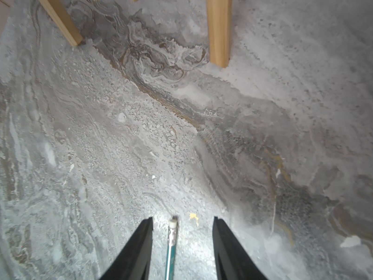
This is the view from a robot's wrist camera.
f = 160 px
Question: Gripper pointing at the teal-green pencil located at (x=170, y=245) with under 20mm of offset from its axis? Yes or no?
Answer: No

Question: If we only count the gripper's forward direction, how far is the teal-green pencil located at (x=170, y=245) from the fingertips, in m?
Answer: ~0.024m

